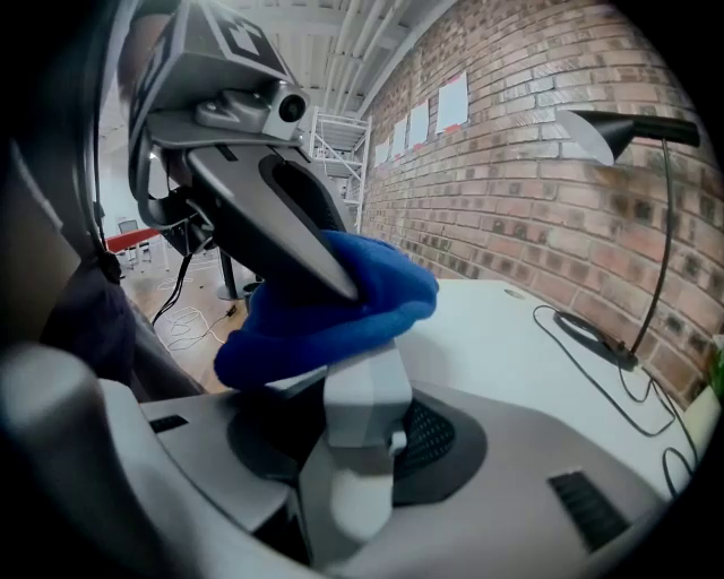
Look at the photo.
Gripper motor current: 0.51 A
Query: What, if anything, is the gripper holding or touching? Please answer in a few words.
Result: A blue cloth
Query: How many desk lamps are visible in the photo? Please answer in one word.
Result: One
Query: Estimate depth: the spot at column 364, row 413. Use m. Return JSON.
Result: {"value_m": 0.053}
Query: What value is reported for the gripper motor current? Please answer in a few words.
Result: 0.51 A
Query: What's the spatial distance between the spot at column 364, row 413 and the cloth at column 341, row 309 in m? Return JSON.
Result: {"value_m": 0.054}
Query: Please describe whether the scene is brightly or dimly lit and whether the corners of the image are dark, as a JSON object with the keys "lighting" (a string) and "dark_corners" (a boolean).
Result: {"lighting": "bright", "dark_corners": true}
